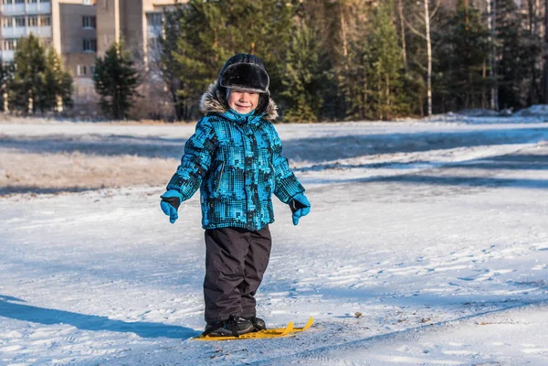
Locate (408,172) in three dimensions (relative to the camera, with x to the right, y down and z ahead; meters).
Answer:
(2.34, -0.18, 13.78)

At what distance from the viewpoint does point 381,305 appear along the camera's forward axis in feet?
15.5

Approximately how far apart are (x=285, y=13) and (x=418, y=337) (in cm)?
4414

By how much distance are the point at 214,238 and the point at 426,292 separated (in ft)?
5.43

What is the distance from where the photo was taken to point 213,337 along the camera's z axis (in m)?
4.08

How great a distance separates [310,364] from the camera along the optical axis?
349 centimetres

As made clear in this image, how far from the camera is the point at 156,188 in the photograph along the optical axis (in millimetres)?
12391

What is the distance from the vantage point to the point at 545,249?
21.2 ft

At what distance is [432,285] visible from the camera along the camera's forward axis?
5.28 m

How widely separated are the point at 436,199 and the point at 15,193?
22.9ft

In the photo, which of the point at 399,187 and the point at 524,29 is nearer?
the point at 399,187

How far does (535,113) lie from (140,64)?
35.6 meters

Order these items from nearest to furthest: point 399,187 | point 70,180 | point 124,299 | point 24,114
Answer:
point 124,299, point 399,187, point 70,180, point 24,114

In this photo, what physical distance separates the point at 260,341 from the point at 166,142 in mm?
21891

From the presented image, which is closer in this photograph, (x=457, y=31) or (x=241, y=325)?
(x=241, y=325)

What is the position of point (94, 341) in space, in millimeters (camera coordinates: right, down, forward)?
(-938, 828, 4141)

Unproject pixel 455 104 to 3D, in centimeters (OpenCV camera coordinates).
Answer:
(1072, -462, 4684)

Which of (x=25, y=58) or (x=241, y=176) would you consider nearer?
(x=241, y=176)

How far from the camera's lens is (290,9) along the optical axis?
153 feet

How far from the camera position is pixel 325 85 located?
4506 cm

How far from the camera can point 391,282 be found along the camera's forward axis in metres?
5.43

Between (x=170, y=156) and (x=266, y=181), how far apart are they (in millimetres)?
16795

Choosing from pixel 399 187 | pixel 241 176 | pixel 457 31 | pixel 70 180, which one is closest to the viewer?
pixel 241 176
